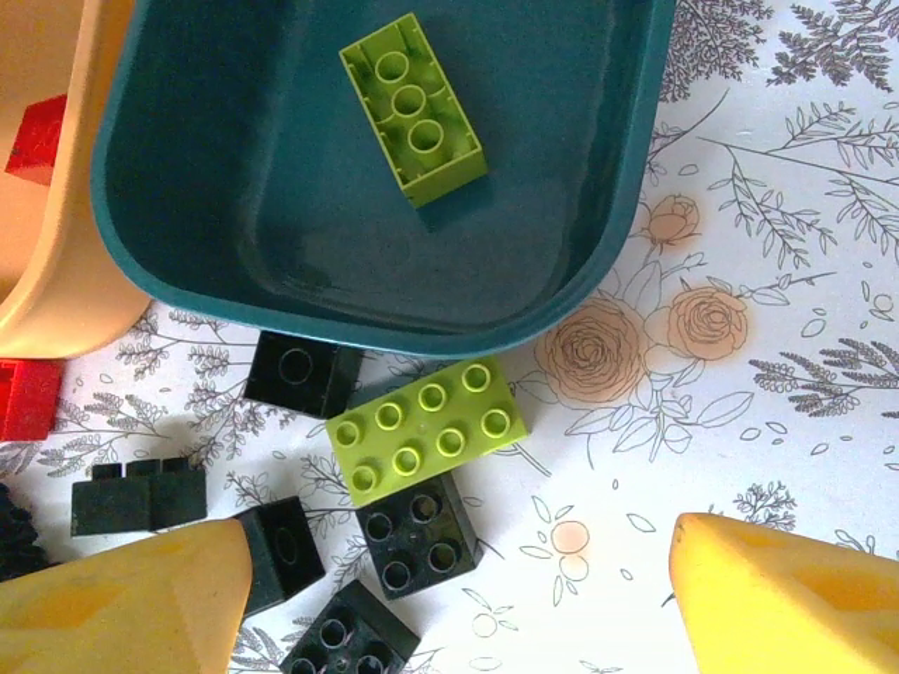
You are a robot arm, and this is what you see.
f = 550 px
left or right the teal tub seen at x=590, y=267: right
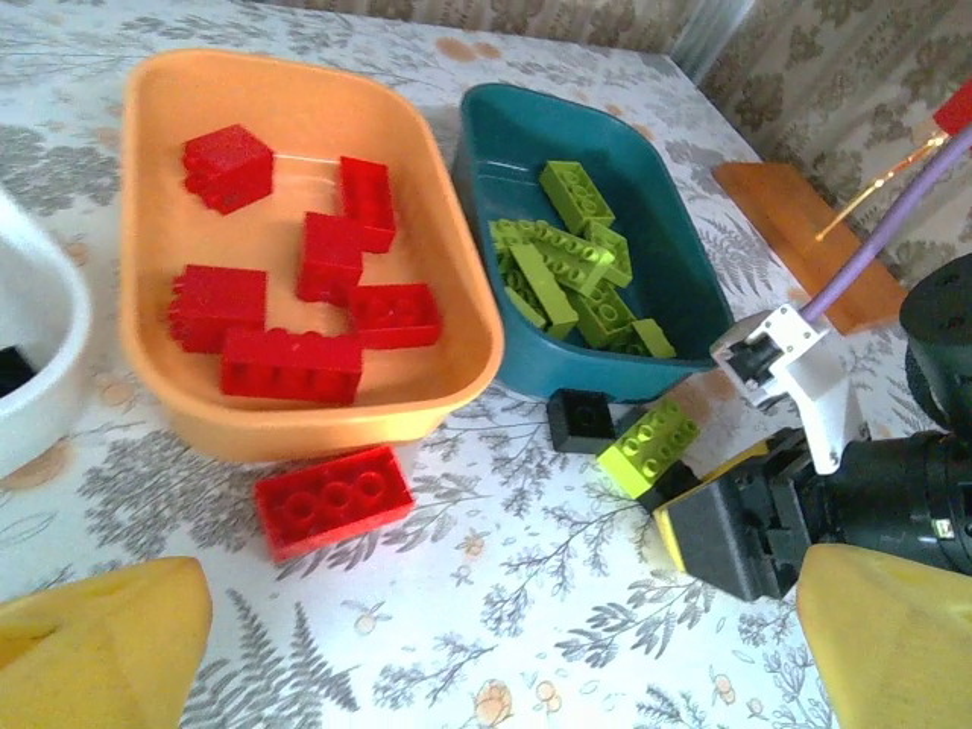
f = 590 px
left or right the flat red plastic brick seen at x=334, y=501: left
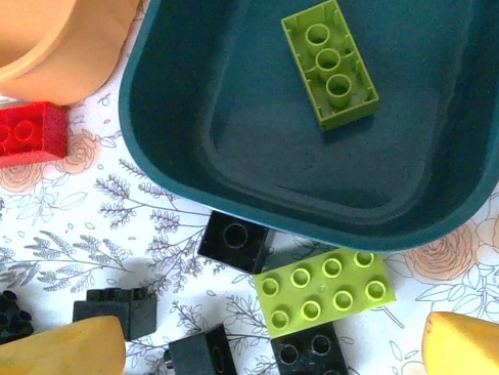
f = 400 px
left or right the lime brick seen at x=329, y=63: right
